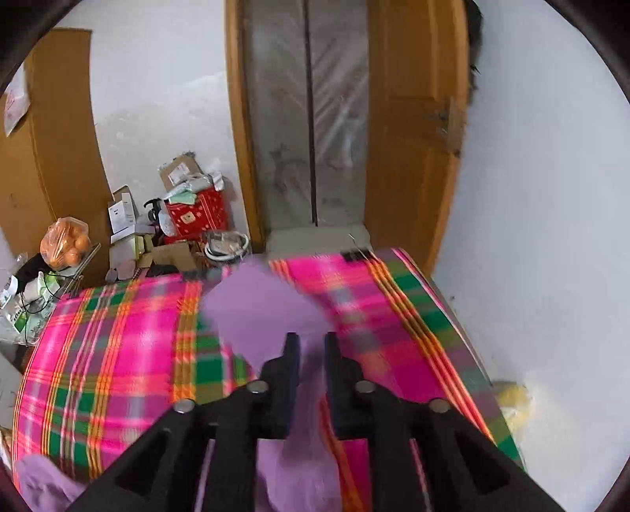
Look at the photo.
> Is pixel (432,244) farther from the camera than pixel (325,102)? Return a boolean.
False
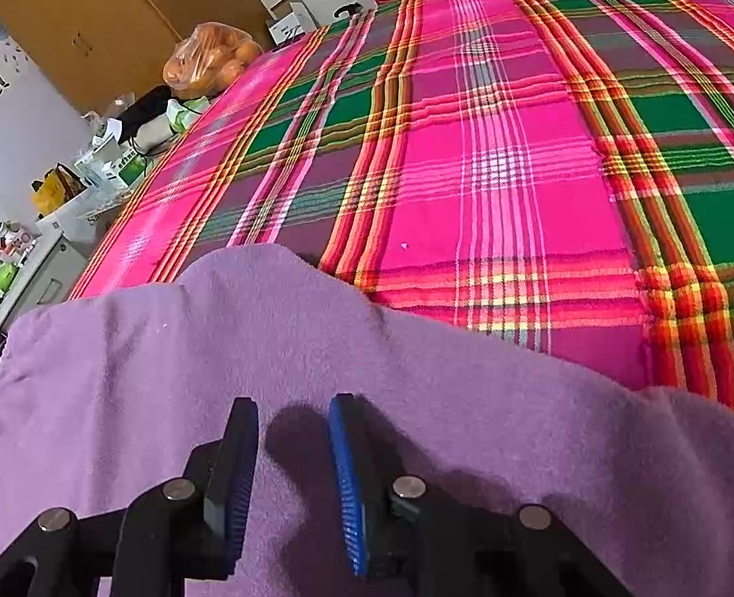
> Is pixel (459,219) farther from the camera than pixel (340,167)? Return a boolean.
False
